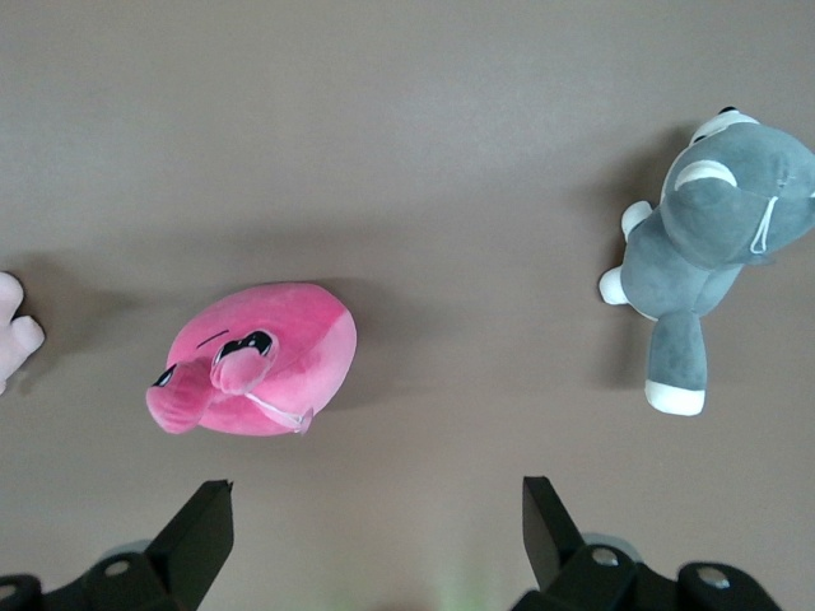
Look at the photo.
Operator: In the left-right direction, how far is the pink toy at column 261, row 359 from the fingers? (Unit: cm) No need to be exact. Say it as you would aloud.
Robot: left: ten centimetres
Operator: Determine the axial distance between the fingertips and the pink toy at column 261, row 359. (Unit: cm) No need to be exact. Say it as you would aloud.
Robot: twenty-one centimetres
